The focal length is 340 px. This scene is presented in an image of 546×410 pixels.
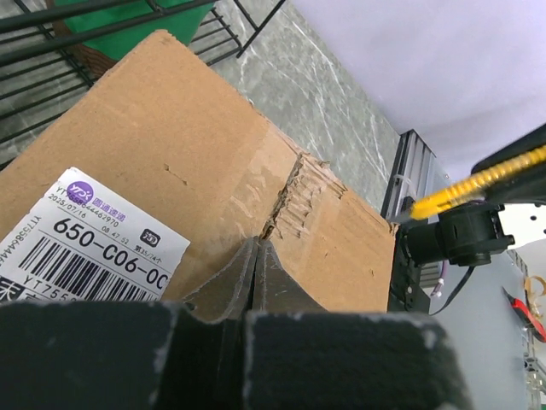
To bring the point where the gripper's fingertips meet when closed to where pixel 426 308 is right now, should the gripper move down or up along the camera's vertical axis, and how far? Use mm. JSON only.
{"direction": "down", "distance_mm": 151}

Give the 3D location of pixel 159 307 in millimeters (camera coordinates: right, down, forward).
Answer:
(-12, 10, 35)

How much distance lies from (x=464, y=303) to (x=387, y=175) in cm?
29.6

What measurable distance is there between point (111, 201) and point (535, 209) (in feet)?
1.627

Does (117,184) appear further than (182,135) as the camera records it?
No

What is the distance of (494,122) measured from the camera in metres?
0.648

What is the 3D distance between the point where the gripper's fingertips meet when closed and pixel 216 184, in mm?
33

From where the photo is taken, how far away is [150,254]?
0.118 metres

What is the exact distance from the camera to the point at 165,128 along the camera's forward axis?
13.5cm

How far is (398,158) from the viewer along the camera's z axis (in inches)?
25.90

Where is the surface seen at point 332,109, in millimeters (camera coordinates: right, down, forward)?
(102, -164, 561)

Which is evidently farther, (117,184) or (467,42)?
(467,42)

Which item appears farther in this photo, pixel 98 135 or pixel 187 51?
pixel 187 51

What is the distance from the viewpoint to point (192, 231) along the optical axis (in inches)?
5.09

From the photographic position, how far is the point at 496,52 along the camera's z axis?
0.559 metres

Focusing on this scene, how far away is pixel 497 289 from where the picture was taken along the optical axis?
76.3 centimetres

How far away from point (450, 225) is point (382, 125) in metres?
0.263

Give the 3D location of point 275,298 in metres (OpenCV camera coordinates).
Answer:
(0.001, 0.022, 0.082)

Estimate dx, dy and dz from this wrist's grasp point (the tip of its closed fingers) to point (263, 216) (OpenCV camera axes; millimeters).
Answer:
(2, -13, 2)

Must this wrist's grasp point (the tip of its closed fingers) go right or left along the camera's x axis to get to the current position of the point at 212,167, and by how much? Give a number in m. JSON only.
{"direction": "left", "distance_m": 0.020}

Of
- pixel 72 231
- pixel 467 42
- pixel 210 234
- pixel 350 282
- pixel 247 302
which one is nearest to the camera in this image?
pixel 247 302

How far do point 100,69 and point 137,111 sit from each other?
0.691ft

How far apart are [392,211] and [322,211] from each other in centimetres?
44.2

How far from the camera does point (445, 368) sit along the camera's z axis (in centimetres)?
3.1

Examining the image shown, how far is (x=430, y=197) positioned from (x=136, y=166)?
0.174 metres

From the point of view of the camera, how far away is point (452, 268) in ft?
2.145

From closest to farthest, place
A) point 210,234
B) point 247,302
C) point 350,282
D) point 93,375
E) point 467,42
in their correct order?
point 93,375
point 247,302
point 210,234
point 350,282
point 467,42
